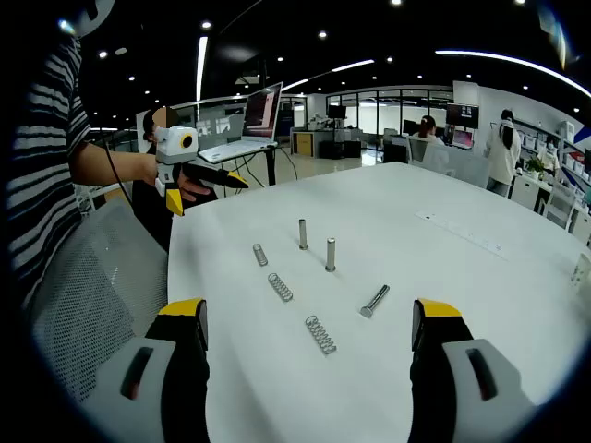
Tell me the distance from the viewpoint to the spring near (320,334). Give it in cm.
20.0 cm
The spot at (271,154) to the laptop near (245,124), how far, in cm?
20.5 cm
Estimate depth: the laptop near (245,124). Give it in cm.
84.5 cm
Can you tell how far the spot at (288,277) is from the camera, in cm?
29.3 cm
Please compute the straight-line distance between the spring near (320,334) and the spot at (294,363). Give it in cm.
4.8 cm
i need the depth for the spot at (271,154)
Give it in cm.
90.5 cm
